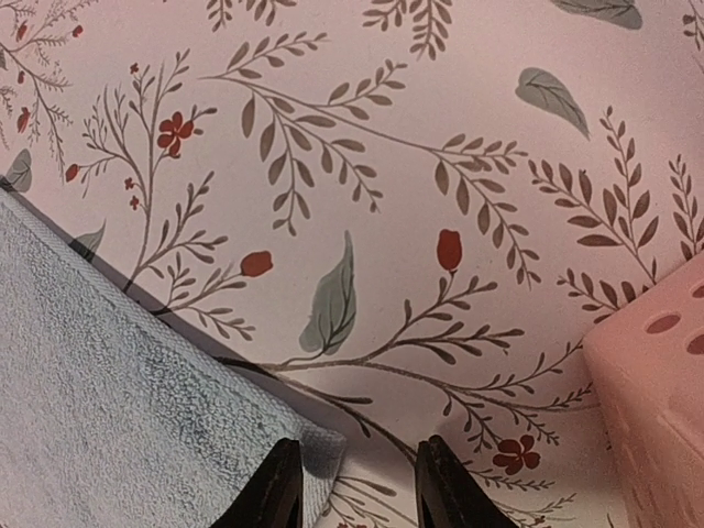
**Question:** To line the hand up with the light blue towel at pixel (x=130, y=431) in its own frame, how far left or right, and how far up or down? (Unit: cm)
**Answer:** left by 8.7 cm, down by 2.1 cm

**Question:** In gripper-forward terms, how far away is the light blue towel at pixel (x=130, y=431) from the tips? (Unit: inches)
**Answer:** 0.6 in

